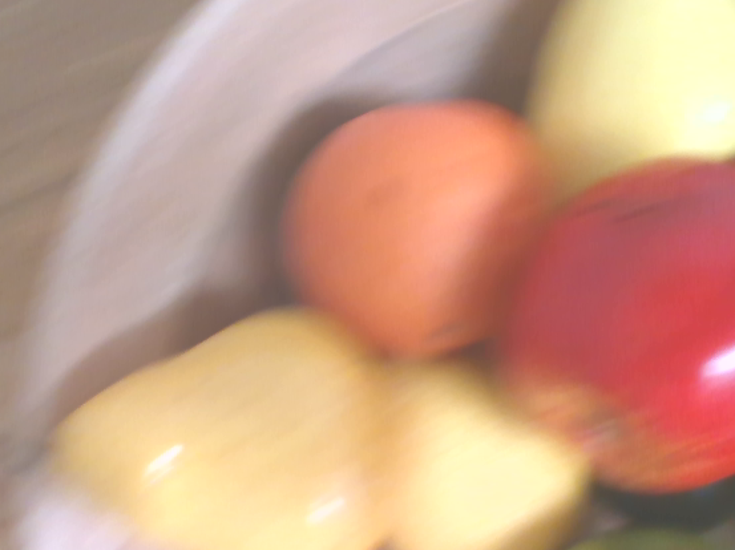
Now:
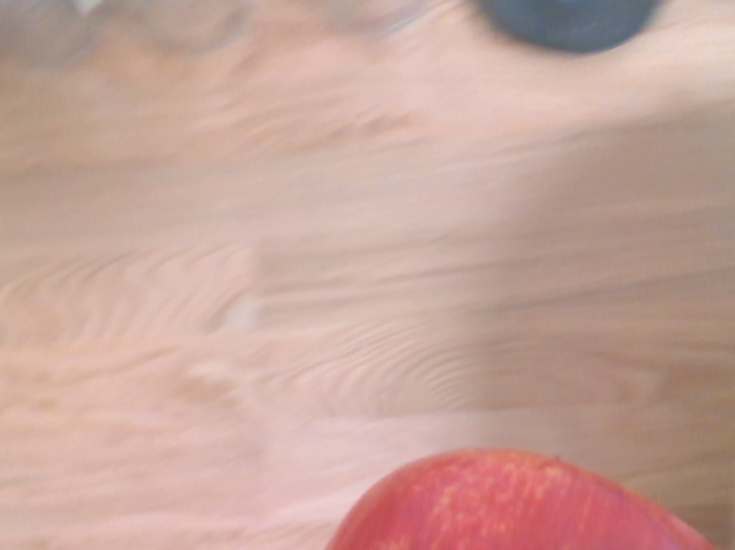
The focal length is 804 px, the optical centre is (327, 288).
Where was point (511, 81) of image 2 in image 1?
out of view
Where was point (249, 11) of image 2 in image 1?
out of view
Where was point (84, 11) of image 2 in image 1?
out of view
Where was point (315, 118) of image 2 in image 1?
out of view
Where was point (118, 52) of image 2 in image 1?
out of view
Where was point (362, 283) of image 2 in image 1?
out of view
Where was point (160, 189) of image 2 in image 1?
out of view
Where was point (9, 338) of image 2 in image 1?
out of view
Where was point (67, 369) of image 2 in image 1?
out of view
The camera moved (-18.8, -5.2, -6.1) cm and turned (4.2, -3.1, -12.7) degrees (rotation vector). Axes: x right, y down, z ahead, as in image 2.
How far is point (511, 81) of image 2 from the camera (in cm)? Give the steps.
Match in image 1: out of view, so can't triangulate
Estimated depth ≈ 40.4 cm
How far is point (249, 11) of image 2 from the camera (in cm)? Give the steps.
Match in image 1: out of view, so can't triangulate
Estimated depth ≈ 42.0 cm
